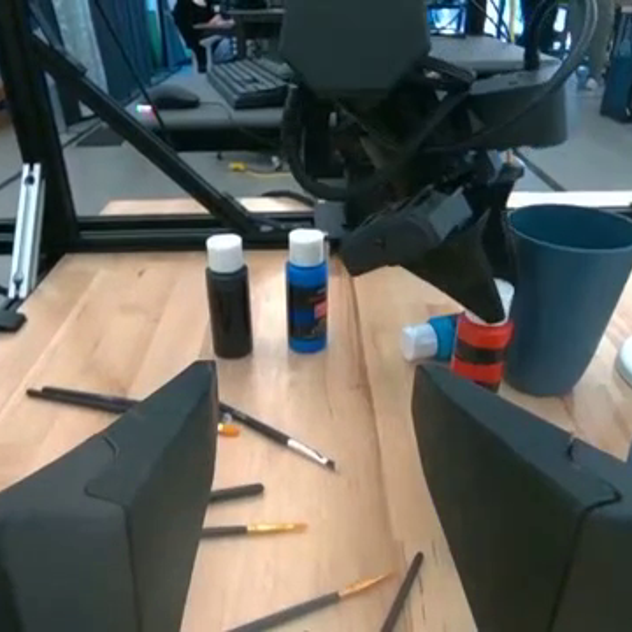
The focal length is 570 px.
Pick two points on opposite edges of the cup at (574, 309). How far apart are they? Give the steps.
True span ≈ 12.7 cm
Endpoints: (573, 387), (577, 207)
Span in the image = √((577 − 573)² + (387 − 207)²) = 180 px
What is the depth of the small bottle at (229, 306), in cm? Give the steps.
True span ≈ 10.1 cm
Endpoints: (224, 236), (233, 357)
Span in the image = √((233 − 224)² + (357 − 236)²) = 121 px
Depth = focal length × true span ÷ span in the image = 570 × 10.1 ÷ 121 = 47.6 cm
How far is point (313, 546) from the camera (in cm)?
31.3
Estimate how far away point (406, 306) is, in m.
0.535
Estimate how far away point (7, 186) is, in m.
3.507
